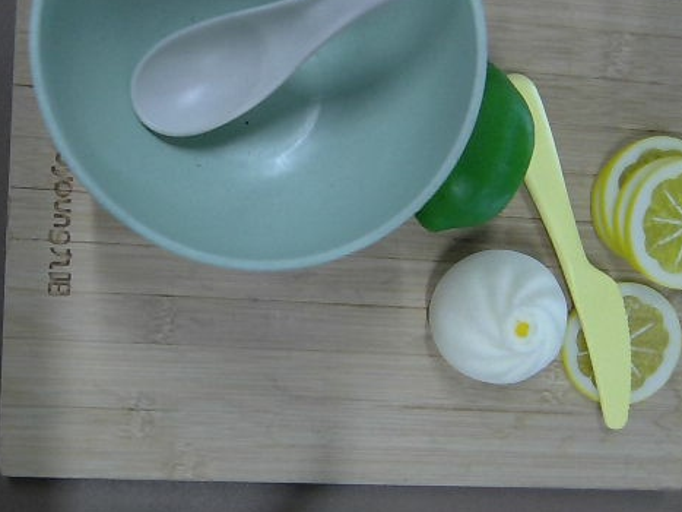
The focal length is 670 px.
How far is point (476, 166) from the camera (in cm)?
26.3
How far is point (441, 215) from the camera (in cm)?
27.5
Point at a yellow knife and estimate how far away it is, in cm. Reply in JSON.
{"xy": [593, 291], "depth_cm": 31.5}
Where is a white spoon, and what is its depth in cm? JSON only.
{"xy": [213, 69], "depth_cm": 23.8}
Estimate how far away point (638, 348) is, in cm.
32.1
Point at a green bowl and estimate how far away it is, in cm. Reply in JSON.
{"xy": [324, 168], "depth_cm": 24.5}
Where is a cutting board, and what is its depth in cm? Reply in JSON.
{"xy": [152, 364], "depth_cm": 30.5}
